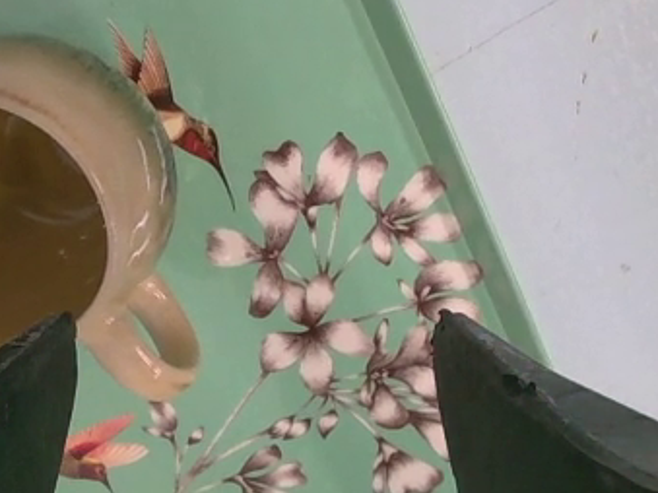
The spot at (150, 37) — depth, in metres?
Its depth is about 0.279 metres.

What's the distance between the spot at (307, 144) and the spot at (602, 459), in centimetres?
Somewhere around 22.6 centimetres.

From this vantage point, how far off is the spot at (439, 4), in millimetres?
Close to 280 millimetres.

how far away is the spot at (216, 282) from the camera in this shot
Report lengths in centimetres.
Depth: 31.6 centimetres.

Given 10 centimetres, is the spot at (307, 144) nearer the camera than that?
no

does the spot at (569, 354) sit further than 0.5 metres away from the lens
no

